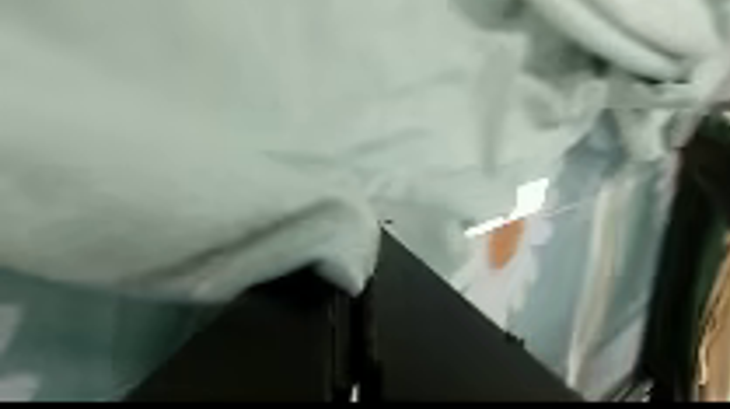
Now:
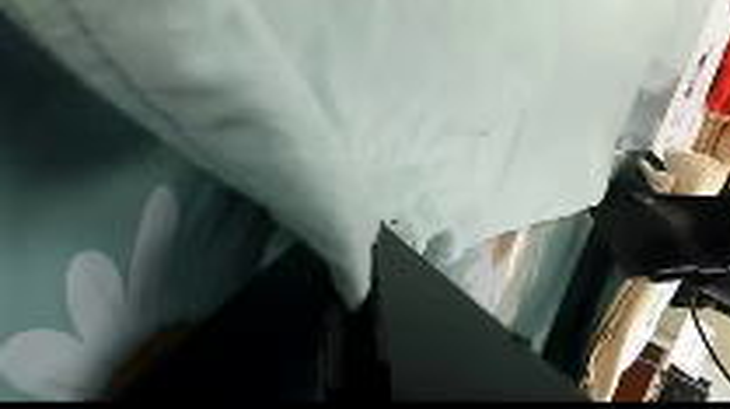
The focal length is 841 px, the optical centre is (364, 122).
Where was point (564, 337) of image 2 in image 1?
[662, 331]
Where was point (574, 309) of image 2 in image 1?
[669, 297]
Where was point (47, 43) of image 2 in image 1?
out of view
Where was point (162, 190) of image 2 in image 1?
out of view
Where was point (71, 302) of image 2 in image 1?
out of view
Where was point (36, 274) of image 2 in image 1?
out of view
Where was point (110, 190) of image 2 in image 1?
out of view
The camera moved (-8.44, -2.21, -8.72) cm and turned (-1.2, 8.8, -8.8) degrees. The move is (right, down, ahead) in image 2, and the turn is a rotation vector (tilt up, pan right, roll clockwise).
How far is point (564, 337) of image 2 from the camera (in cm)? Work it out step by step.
Same point in image 1: (662, 331)
Lens distortion: small
With the camera's turn undone = (662, 331) rotated by (1.2, -8.8, 8.8) degrees = (490, 336)
Shift in x = 490 - 564 = -74 px
Pixels from centre = 490 - 364 = 126 px
Depth = (focal length · move right - pixels from centre · move ahead) / shift = (841 · (-8.44) - 126 · (-8.72)) / (-74) = (-7098.04 - (-1098.72)) / (-74) = -5999.32 / (-74) = 81.1 cm
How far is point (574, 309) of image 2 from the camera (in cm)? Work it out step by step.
Same point in image 1: (669, 297)
Lens distortion: small
With the camera's turn undone = (669, 297) rotated by (1.2, -8.8, 8.8) degrees = (502, 305)
Shift in x = 502 - 574 = -72 px
Pixels from centre = 502 - 364 = 138 px
Depth = (focal length · move right - pixels from centre · move ahead) / shift = (841 · (-8.44) - 138 · (-8.72)) / (-72) = (-7098.04 - (-1203.36)) / (-72) = -5894.68 / (-72) = 81.9 cm
